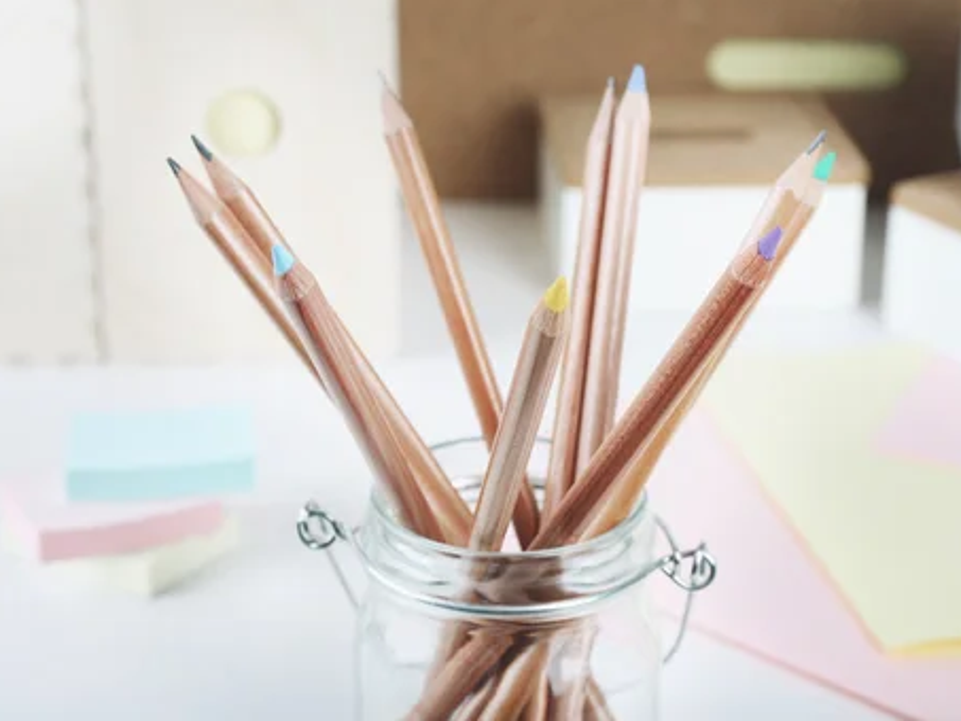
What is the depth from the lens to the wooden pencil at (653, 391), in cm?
37.3
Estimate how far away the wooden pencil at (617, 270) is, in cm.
41.5
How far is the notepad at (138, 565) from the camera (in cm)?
53.9
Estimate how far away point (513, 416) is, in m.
0.36
